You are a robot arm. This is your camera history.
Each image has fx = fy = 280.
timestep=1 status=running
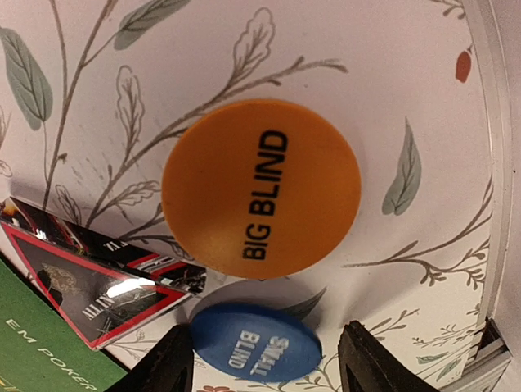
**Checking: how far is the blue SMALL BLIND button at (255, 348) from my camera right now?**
Close to 0.088 m.

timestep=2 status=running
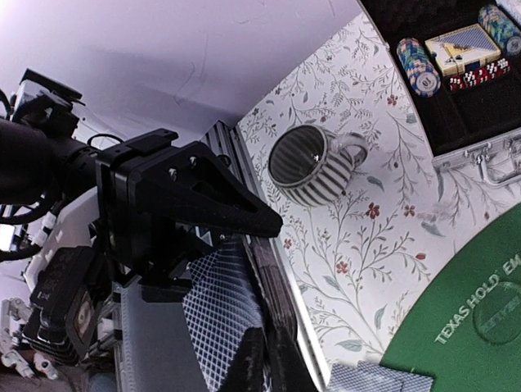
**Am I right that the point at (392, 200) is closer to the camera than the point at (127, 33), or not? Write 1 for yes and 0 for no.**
1

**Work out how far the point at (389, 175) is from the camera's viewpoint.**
Looks like 0.317 m.

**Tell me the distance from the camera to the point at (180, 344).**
That's 0.456 m.

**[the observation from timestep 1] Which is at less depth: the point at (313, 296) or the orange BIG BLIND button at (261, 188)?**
It's the orange BIG BLIND button at (261, 188).

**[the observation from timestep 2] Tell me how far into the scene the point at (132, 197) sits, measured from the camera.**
Somewhere near 0.130 m.

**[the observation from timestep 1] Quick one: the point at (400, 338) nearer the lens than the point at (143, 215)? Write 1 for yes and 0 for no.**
0

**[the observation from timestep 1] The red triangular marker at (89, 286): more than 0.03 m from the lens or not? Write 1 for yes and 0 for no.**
1

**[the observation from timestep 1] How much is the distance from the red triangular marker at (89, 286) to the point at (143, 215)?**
I get 0.029 m.

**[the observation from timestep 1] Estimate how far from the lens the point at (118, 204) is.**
Looks like 0.067 m.

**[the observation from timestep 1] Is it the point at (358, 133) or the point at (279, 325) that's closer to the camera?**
The point at (358, 133), by the look of it.

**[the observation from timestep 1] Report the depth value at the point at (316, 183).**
I'd estimate 0.063 m.

